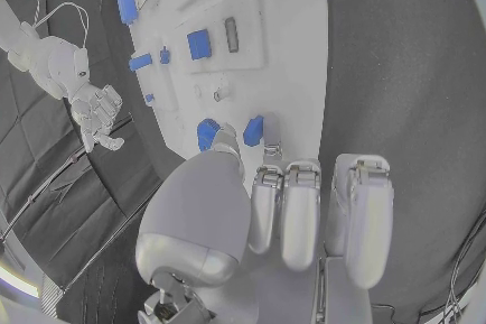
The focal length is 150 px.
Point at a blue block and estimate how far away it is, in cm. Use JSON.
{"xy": [198, 40], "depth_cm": 12.8}
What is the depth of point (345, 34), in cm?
7.7
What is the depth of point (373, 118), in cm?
8.5
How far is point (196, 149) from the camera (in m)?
0.281
